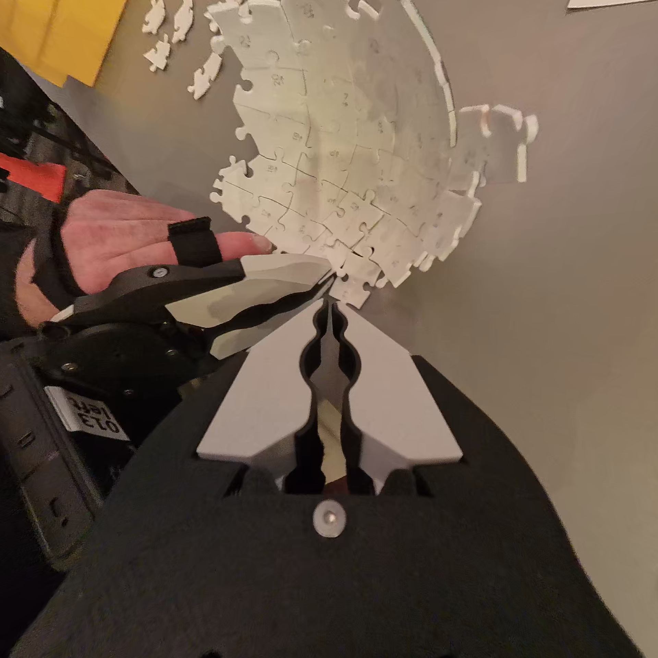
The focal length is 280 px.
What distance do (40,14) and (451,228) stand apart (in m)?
0.505

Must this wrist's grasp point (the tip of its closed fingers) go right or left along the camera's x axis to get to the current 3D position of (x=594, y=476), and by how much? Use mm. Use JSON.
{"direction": "right", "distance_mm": 112}

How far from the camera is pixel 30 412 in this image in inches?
4.63

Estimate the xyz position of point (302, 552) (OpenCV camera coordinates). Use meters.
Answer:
(-0.004, 0.037, 0.045)

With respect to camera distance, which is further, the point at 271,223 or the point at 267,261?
the point at 271,223

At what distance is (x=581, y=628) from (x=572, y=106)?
17.8 cm

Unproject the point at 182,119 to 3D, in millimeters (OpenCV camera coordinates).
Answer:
(-140, -201, 264)

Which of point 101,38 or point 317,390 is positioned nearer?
point 317,390

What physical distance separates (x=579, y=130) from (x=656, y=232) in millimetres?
54

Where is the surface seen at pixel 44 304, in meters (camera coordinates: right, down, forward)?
(-0.165, -0.014, 0.160)

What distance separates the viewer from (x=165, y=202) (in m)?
0.277

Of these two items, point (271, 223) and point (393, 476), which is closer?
point (393, 476)

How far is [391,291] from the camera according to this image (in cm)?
16.1

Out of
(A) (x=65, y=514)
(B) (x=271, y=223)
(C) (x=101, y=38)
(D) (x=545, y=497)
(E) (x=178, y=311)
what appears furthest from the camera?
(C) (x=101, y=38)

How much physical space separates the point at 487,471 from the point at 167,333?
0.490 ft

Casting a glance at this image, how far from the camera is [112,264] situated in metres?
0.139

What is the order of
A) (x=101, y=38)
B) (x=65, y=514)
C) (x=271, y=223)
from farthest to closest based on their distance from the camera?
(x=101, y=38), (x=271, y=223), (x=65, y=514)

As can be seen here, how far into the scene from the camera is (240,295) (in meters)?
0.145

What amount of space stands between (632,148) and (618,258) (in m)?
0.044

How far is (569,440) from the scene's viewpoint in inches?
4.76

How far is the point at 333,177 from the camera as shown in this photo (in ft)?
0.492

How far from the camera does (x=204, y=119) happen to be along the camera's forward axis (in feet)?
0.815

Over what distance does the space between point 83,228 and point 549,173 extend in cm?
22.6

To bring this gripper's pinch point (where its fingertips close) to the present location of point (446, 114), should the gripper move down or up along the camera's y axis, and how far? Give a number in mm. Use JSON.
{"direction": "up", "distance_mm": 50}

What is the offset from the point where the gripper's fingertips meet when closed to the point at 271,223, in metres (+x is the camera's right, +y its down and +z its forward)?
(-0.037, -0.053, 0.024)

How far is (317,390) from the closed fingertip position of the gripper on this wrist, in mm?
66

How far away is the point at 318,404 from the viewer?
0.189 m
